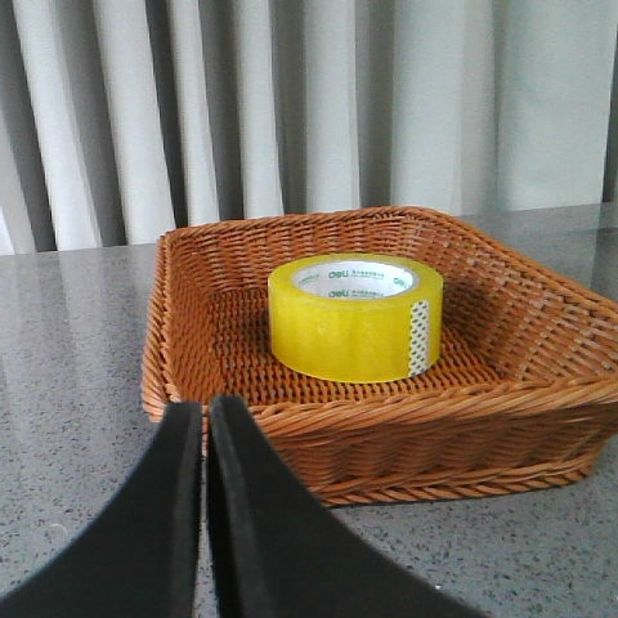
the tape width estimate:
0.11 m
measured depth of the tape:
0.37 m
